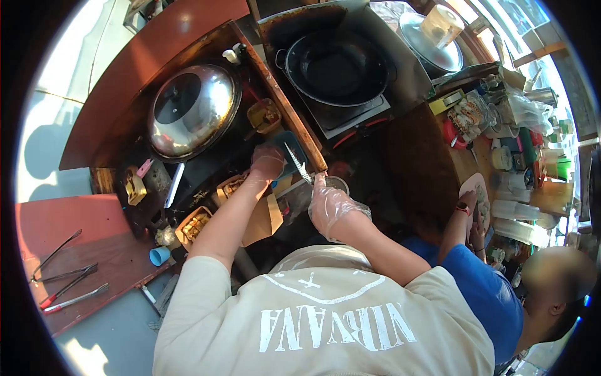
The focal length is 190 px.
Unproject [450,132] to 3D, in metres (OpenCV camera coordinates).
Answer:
(0.538, -0.236, 0.571)

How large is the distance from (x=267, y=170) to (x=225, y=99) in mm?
226

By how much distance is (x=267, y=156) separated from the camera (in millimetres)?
490

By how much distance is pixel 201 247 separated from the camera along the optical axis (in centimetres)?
32.7

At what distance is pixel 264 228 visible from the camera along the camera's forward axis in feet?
1.804

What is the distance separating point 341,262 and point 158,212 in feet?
2.030

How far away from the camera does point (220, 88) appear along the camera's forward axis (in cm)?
42.1

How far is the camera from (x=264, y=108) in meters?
0.586

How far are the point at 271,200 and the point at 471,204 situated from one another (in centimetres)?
74.4

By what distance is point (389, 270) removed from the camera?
12.65 inches

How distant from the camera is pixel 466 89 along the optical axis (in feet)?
1.647

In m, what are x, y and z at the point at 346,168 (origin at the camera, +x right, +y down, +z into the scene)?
(0.168, -0.119, 0.891)

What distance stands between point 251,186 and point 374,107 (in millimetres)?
501

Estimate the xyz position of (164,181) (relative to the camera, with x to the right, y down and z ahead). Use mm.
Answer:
(-485, -43, 504)

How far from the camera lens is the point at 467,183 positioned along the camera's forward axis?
2.048ft

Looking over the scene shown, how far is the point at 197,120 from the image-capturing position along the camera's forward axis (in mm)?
426
